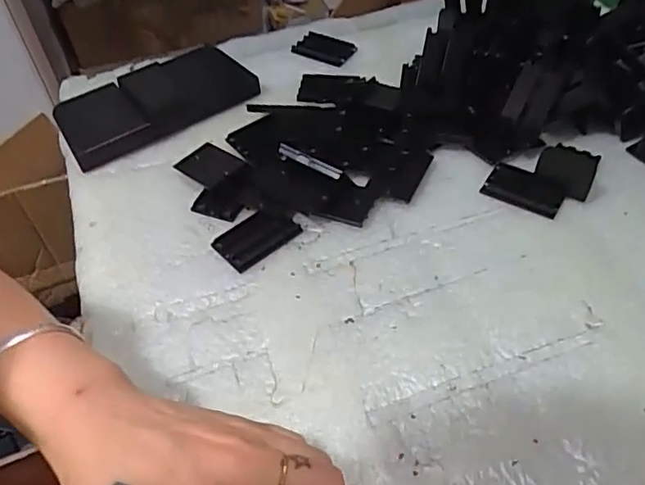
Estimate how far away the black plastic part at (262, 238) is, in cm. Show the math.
Endpoints: (226, 261), (289, 218)
True size ≈ 5.3 cm
Apparent size = √((289 - 226)² + (261 - 218)²) = 76 px
Focal length ≈ 580 px
Depth = focal length · true size / apparent size = 580 · 5.3 / 76 = 40.4 cm
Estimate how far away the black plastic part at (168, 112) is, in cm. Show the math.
Endpoints: (66, 142), (241, 65)
True size ≈ 16.5 cm
Apparent size = √((241 - 66)² + (142 - 65)²) = 191 px
Depth = focal length · true size / apparent size = 580 · 16.5 / 191 = 50.1 cm
